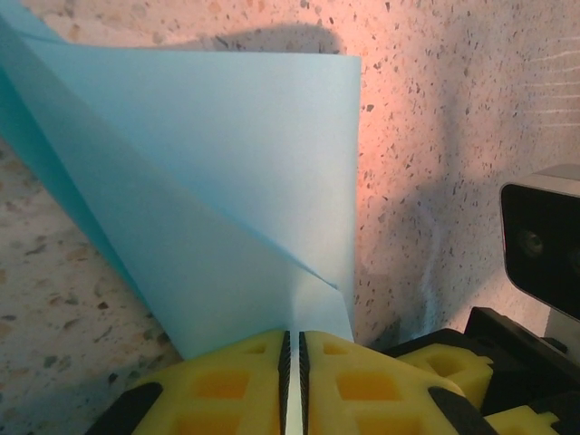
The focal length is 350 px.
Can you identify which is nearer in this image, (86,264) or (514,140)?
(86,264)

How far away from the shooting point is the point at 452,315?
0.197 metres

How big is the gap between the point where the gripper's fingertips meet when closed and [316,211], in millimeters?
36

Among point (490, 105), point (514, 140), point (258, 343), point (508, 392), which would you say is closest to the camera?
point (258, 343)

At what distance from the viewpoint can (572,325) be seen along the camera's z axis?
0.127 m

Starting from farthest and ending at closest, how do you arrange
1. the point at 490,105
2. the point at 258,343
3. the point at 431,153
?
the point at 490,105
the point at 431,153
the point at 258,343

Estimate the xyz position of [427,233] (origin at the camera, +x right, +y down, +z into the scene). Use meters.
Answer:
(0.061, 0.007, 0.155)

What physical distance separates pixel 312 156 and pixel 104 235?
0.052 metres

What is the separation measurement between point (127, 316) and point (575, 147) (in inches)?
17.85

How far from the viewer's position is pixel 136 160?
0.060 meters

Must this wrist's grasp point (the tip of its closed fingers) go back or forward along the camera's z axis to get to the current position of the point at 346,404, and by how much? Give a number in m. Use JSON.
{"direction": "back", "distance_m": 0.036}

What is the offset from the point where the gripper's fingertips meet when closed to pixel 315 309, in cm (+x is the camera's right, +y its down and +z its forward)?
(0.6, -0.8, 0.8)

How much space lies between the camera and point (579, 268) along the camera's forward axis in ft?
0.356

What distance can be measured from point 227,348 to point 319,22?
3.25 inches

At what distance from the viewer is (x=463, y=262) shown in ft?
0.635

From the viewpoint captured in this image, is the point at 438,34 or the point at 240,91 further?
the point at 438,34

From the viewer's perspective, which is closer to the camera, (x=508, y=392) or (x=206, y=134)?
(x=206, y=134)

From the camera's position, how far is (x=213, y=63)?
0.069m

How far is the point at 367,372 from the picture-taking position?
68mm

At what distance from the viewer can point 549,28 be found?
229 millimetres

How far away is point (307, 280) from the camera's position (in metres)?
0.096

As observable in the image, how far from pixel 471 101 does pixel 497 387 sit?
12.2 cm

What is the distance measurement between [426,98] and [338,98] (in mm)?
57

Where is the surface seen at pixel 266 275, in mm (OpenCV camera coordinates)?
(-6, 14, 85)

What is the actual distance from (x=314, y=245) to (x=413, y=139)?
0.211 ft

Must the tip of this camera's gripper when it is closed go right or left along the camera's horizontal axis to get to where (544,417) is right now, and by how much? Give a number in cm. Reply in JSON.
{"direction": "right", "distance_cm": 6.9}

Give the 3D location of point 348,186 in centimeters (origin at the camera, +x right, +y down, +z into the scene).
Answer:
(1.7, -0.9, 10.5)
